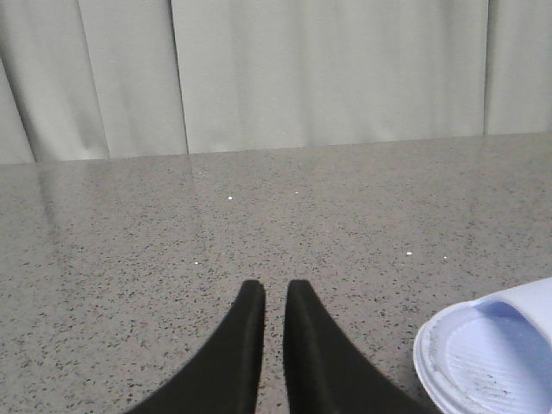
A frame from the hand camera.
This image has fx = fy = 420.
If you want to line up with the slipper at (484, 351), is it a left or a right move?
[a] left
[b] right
b
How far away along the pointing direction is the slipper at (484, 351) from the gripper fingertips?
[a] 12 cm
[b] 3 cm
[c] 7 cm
c
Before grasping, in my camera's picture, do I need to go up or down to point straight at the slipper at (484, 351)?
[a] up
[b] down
b
